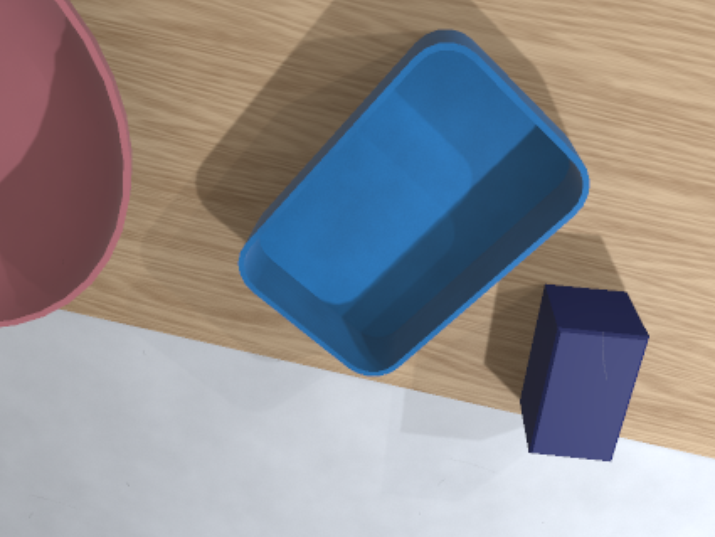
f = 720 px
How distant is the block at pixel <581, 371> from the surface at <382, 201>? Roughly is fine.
approximately 0.12 m
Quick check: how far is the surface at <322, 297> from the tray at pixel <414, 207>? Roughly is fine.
approximately 0.07 m
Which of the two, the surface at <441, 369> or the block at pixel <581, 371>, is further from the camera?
the surface at <441, 369>
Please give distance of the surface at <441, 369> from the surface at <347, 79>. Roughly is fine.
approximately 0.16 m
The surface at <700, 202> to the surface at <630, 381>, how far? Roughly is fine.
approximately 0.09 m
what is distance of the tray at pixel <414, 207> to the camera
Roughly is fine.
approximately 0.36 m
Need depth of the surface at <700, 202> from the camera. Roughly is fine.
approximately 0.34 m
